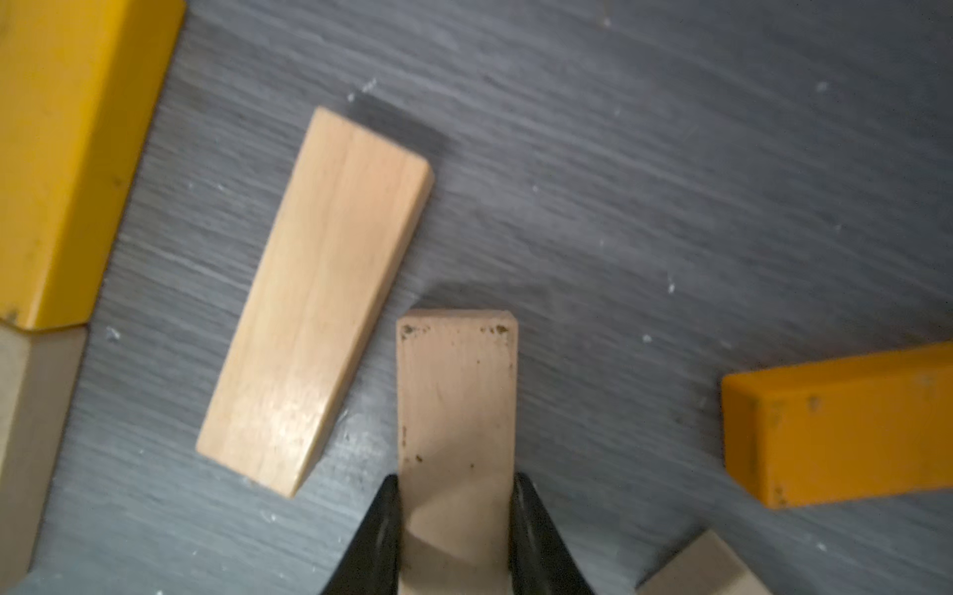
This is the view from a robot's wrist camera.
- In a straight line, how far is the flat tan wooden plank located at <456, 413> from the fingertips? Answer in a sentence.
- The gap is 0.029 metres.
